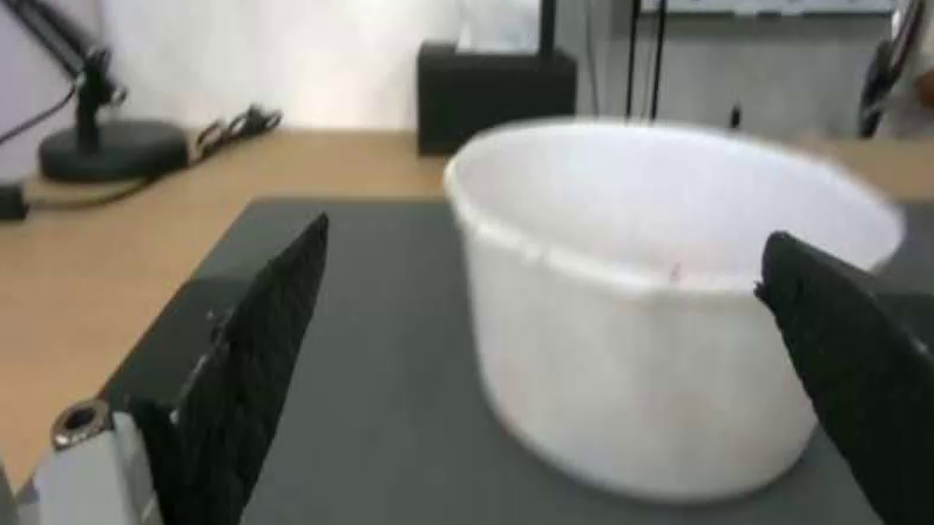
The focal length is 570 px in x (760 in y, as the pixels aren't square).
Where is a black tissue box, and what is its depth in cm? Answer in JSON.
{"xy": [471, 93], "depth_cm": 69.4}
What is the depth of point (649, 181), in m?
0.40
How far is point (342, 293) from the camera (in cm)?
41.6
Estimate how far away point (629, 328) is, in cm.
22.6
